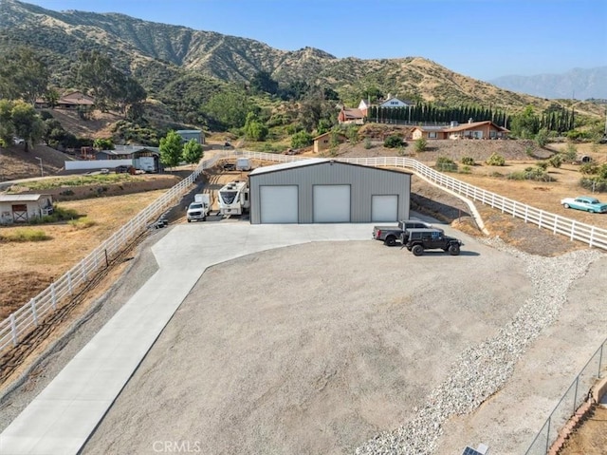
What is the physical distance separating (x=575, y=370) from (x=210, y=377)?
31.9 feet

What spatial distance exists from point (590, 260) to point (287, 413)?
53.5 feet

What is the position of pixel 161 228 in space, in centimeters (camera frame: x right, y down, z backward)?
(-940, 6, -2884)

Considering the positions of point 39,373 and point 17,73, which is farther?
point 17,73

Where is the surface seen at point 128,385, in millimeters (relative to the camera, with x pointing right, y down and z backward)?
(-4562, 4105, -11344)

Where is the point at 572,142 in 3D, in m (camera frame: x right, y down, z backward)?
(44.61, -14.01, -72.19)

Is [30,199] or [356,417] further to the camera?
[30,199]

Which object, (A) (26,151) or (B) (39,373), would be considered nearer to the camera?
(B) (39,373)

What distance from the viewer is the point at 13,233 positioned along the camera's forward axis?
2923cm

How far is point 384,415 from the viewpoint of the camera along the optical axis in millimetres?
10289

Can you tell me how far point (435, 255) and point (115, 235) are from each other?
1705 cm

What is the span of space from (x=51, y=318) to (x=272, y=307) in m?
8.10

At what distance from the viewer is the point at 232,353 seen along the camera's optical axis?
12.6 m

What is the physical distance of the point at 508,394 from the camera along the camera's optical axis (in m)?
10.9

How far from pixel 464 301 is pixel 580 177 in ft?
123

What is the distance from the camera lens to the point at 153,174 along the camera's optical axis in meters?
55.8

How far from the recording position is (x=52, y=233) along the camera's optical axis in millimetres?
30344

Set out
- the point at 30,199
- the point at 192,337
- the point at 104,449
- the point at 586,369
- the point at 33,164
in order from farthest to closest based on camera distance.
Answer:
the point at 33,164
the point at 30,199
the point at 192,337
the point at 586,369
the point at 104,449

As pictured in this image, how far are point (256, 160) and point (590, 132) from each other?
59.0 metres

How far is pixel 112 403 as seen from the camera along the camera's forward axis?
10.6 m

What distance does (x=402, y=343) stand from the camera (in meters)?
13.2

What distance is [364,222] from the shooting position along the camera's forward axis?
30.0 m

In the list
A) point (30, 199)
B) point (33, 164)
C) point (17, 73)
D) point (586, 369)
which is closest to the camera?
point (586, 369)
